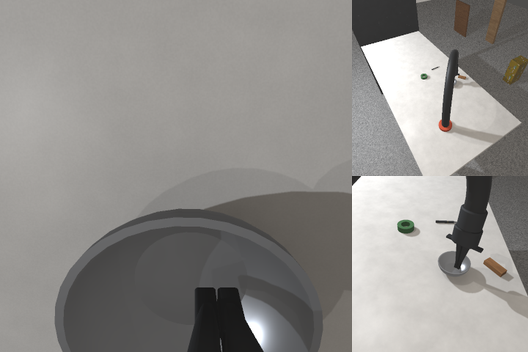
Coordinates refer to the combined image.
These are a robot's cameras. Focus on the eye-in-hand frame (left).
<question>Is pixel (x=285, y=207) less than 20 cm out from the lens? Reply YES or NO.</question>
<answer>YES</answer>
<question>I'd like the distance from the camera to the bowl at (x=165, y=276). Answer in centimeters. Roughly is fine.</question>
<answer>14 cm</answer>
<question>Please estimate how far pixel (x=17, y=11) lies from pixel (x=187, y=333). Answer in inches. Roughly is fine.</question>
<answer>6 in</answer>
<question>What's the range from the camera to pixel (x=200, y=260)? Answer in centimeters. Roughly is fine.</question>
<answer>14 cm</answer>
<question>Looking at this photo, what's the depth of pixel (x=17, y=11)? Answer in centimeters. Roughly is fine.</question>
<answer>11 cm</answer>
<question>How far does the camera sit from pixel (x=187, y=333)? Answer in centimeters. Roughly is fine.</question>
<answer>15 cm</answer>
